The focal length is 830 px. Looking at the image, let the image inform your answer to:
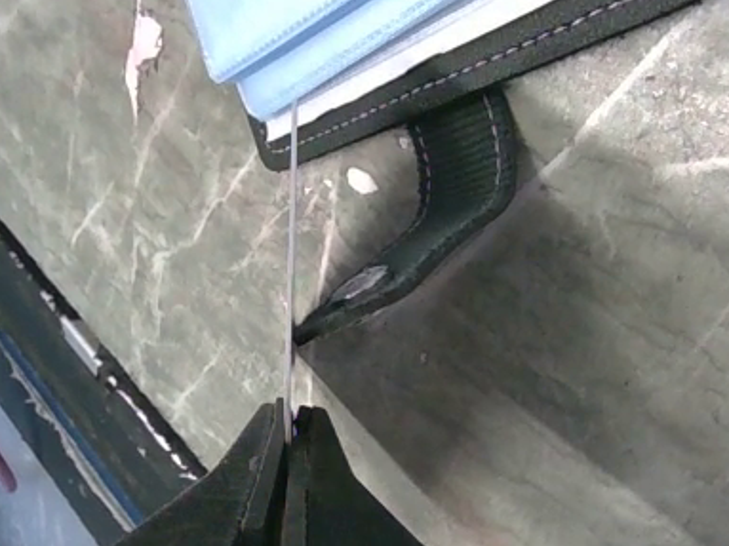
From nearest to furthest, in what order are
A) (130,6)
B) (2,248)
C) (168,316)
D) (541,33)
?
(541,33)
(130,6)
(168,316)
(2,248)

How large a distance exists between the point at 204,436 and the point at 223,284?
64mm

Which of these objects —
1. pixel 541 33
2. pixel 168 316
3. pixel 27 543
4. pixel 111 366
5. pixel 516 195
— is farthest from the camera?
pixel 27 543

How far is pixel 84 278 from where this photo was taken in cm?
29.2

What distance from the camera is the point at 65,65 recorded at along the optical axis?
24.8cm

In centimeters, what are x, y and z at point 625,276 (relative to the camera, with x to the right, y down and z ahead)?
(4.0, 0.1, 13.0)

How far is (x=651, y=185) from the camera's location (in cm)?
12.2

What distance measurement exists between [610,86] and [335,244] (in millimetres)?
74

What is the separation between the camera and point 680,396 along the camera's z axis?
12.9cm

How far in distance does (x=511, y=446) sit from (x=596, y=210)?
53 mm

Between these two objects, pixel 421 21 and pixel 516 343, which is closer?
pixel 421 21

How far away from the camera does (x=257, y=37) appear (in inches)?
6.00

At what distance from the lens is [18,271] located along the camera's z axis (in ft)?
1.119

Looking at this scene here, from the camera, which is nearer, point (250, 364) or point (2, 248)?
point (250, 364)

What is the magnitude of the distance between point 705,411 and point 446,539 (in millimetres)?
77

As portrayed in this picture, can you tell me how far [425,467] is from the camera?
0.595 ft

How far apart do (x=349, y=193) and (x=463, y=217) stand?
0.127 feet

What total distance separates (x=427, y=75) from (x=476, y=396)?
0.208ft

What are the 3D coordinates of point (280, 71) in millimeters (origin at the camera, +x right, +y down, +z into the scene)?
(-16, -38, 156)

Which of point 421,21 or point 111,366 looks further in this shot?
point 111,366

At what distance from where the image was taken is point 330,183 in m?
0.175

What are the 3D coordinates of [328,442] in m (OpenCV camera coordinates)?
(-0.005, 0.024, 0.118)

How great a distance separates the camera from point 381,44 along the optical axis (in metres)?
0.135
